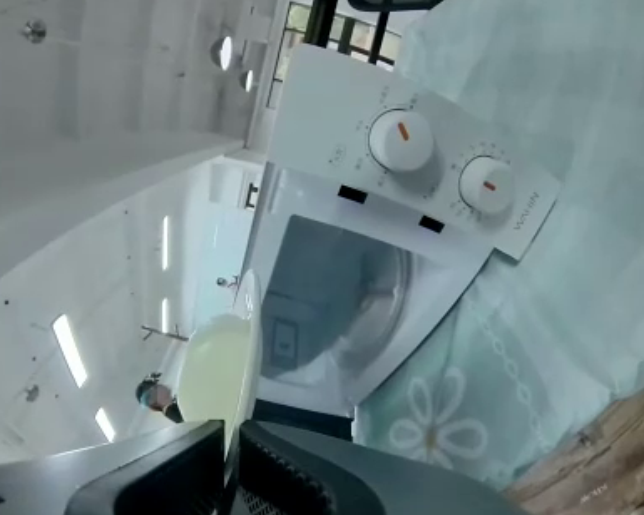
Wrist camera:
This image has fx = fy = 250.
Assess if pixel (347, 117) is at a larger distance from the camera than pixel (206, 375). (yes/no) Yes.
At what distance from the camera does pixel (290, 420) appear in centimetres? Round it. 33 cm.
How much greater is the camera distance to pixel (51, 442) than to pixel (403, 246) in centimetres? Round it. 144 cm.
